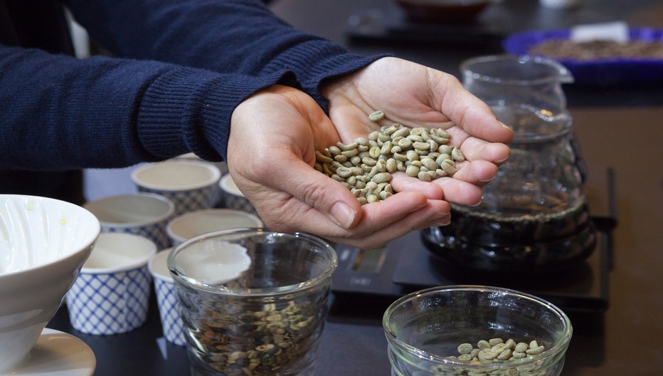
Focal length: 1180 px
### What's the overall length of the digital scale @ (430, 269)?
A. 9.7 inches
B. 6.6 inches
B

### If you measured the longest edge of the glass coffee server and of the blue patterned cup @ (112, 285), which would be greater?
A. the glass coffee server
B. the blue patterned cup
A

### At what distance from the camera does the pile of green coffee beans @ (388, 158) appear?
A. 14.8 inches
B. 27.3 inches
B

